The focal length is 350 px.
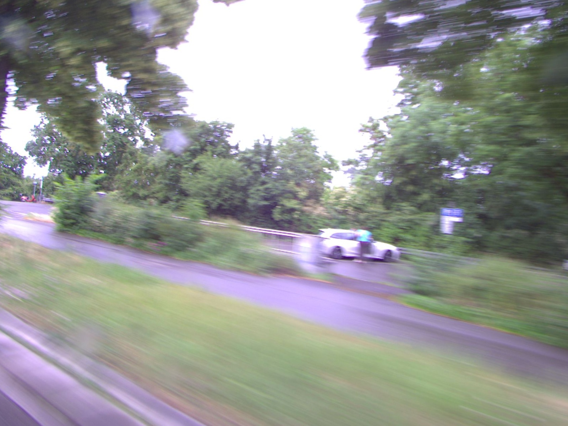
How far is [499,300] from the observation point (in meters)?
6.22

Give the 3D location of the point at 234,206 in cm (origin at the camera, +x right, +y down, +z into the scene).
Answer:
(-384, -51, 2709)

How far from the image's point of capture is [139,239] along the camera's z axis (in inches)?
441

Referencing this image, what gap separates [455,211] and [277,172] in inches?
470

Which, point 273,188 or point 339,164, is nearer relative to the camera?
point 273,188

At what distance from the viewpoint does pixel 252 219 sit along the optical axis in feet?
88.7

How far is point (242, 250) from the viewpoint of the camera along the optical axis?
8.99 metres

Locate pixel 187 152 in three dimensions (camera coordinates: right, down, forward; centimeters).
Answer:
(-820, -493, 3016)

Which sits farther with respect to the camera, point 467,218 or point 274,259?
point 467,218

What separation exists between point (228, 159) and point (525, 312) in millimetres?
29491

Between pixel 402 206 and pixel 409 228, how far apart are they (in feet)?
10.0

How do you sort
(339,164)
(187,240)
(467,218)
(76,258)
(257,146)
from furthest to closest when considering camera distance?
(339,164)
(257,146)
(467,218)
(187,240)
(76,258)

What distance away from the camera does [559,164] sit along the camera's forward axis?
51.3ft

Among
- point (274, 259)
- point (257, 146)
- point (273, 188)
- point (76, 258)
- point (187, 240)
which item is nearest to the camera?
point (76, 258)

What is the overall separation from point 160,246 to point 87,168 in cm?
3645

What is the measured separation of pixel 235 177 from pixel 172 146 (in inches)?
319

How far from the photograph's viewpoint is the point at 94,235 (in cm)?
1205

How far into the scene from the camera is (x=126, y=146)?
42.6 meters

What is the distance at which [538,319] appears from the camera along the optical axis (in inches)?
219

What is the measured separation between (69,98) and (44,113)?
1.42 metres

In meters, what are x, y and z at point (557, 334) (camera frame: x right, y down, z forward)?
(4.08, 1.75, 5.17)

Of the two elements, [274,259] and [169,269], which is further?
[274,259]

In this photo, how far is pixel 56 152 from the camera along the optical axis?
128 feet
